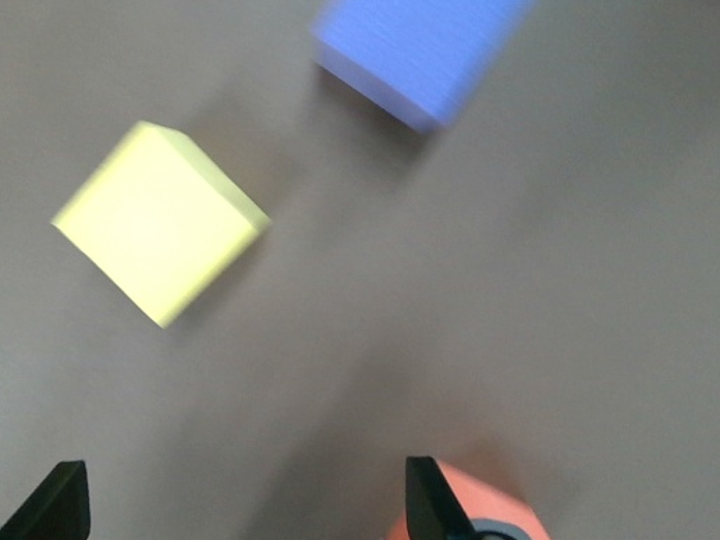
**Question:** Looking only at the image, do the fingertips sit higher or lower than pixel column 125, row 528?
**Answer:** higher

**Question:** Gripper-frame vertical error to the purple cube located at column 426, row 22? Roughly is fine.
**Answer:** up: 15 cm

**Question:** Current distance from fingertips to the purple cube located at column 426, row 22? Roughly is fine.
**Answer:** about 17 cm

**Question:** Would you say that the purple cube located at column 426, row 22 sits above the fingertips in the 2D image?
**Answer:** yes

